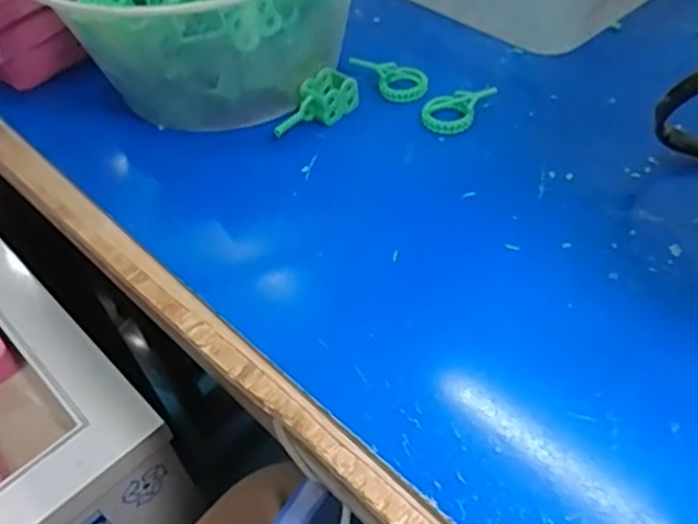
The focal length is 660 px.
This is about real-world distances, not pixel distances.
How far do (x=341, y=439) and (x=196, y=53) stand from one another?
173mm

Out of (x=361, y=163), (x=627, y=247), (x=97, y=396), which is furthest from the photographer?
(x=97, y=396)

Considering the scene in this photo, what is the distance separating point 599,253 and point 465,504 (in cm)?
11.3

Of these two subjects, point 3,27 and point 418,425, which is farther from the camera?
point 3,27

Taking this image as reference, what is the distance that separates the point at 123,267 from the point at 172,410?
819 mm

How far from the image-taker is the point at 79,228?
0.936 ft

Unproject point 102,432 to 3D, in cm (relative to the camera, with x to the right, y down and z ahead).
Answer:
(-14.4, 10.0, 38.7)

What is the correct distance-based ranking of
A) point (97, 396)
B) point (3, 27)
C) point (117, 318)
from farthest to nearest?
1. point (117, 318)
2. point (97, 396)
3. point (3, 27)

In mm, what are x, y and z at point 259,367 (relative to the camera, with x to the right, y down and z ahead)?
(-31, 37, 233)

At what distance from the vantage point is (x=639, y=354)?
0.22m

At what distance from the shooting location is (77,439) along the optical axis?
39.2 cm

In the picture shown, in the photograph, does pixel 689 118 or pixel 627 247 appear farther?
pixel 689 118

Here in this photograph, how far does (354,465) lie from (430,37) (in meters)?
0.25

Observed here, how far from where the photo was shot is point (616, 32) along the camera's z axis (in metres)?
0.35

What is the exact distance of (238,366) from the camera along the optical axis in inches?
9.24

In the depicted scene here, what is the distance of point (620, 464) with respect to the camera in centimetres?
19.9

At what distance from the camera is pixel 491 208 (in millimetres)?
273

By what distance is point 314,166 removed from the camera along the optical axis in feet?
0.98

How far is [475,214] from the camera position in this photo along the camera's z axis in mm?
271

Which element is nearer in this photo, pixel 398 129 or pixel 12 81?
pixel 398 129

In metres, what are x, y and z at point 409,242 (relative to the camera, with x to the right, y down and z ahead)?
(0.024, -0.008, 0.264)

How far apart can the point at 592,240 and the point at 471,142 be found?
7.5cm

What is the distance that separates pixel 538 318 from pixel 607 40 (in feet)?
0.63
